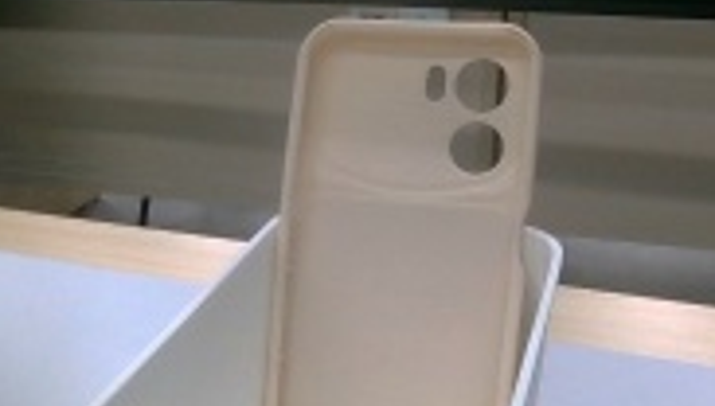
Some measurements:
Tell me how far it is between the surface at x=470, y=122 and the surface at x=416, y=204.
about 33 millimetres
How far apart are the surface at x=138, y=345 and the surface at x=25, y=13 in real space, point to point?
about 1480 millimetres
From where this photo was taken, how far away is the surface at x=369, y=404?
about 285 millimetres
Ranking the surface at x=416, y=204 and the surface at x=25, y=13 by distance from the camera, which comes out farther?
the surface at x=25, y=13
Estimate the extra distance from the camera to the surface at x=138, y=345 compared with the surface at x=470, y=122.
about 100 millimetres
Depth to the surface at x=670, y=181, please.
about 1472 millimetres
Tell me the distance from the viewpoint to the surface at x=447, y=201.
about 289 millimetres
